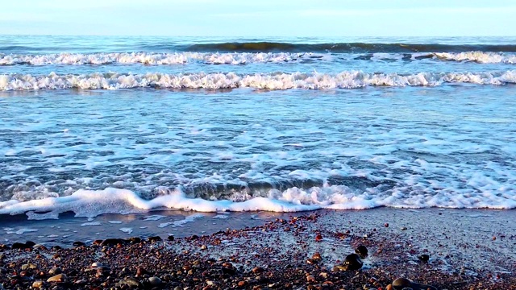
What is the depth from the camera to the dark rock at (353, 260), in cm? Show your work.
Edge pixels: (343, 262), (362, 262)
Physical size across the view: about 12.6 cm
Size in the image = 362 - 343 = 19 px
Focal length: about 560 px
Depth = focal length * physical size / size in the image = 560 * 12.6 / 19 = 371.4 cm
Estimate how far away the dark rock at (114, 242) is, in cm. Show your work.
Edge pixels: (100, 243), (126, 241)
Physical size across the view: about 18.8 cm
Size in the image = sqrt((126 - 100)^2 + (243 - 241)^2) = 26 px
Depth = focal length * physical size / size in the image = 560 * 18.8 / 26 = 404.9 cm
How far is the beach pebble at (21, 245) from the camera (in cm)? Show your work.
Edge pixels: (11, 246), (34, 244)
Physical size across the view: about 16.4 cm
Size in the image = sqrt((34 - 11)^2 + (246 - 244)^2) = 23 px
Depth = focal length * physical size / size in the image = 560 * 16.4 / 23 = 399.3 cm
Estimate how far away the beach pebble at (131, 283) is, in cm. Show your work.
Edge pixels: (116, 283), (142, 285)
Physical size across the view: about 14.7 cm
Size in the image = sqrt((142 - 116)^2 + (285 - 283)^2) = 26 px
Depth = focal length * physical size / size in the image = 560 * 14.7 / 26 = 316.6 cm
